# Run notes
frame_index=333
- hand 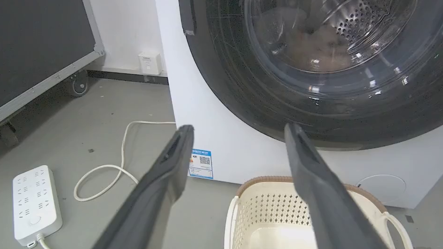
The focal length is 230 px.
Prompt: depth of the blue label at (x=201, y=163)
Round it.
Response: Roughly 62 centimeters

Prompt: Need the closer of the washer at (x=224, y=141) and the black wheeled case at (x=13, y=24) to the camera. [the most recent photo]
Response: The washer

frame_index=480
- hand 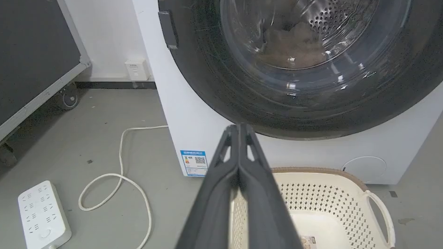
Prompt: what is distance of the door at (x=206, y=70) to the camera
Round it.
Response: Roughly 43 centimeters

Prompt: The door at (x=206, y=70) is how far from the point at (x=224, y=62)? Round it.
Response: Roughly 4 centimeters

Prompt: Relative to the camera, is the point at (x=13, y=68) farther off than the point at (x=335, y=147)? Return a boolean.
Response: True

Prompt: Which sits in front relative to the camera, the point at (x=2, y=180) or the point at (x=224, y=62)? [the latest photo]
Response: The point at (x=224, y=62)

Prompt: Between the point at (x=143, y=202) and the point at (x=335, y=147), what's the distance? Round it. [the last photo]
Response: Roughly 55 centimeters

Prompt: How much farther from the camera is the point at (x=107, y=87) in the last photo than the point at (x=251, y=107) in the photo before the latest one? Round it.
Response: 83 centimeters

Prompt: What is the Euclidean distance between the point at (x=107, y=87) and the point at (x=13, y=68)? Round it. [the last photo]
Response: Roughly 46 centimeters

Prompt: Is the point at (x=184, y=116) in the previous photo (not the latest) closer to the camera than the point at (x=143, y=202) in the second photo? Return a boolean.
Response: True

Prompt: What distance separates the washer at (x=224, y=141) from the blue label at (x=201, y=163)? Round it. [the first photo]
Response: Roughly 11 centimeters

